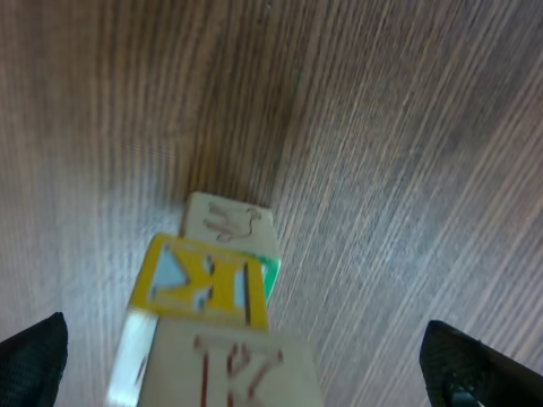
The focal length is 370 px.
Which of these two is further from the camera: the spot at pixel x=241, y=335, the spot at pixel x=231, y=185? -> The spot at pixel x=231, y=185
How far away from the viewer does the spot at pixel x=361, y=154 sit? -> 4.8 inches
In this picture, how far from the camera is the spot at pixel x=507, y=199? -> 5.4 inches
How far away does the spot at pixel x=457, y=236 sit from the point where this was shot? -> 5.6 inches
